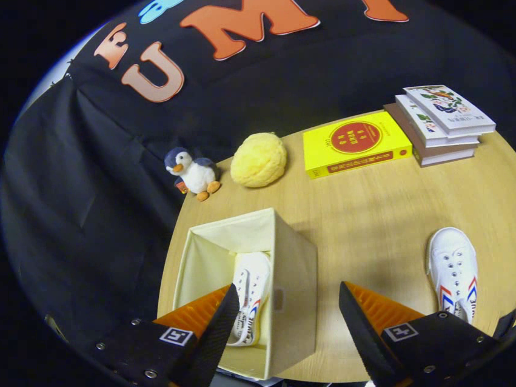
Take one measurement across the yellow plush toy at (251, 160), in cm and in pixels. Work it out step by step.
Actual size ≈ 14.7 cm
Endpoints: (232, 160), (286, 160)
Size in the image = 286 − 232 = 54 px
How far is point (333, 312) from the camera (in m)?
0.29
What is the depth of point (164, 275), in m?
0.56
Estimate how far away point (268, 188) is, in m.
0.57
